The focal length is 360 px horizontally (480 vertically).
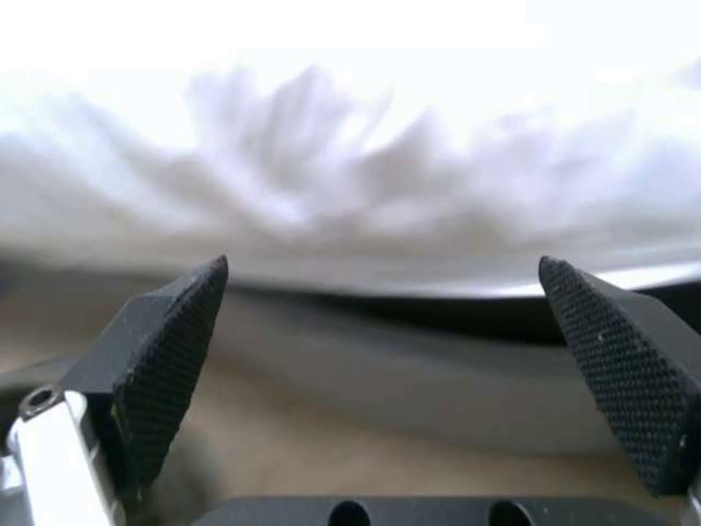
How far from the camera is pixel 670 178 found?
0.835ft

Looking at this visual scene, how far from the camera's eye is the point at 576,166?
0.276 meters

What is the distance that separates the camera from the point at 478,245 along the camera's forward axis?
0.330 meters

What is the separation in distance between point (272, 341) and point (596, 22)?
51.0 centimetres

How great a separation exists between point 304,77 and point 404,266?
16.7 cm

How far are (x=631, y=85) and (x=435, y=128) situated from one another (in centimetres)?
13.8

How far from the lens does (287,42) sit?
0.931ft

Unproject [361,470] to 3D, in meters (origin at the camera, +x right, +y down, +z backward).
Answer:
(0.014, 0.270, -0.608)

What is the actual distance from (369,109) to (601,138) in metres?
0.179

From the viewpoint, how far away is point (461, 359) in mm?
511

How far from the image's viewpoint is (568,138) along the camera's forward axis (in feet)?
0.896

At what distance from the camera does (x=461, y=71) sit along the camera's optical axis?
0.920 ft

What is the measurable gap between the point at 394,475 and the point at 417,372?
0.552ft

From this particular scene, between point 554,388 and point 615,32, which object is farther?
point 554,388

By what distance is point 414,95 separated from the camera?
0.957 feet

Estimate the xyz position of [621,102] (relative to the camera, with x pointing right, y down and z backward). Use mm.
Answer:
(195, -87, -256)

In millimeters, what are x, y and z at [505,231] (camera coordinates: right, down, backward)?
(136, -20, -315)

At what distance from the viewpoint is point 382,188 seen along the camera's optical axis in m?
0.319

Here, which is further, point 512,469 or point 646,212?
point 512,469

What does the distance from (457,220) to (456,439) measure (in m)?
0.367

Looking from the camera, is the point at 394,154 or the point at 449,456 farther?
the point at 449,456
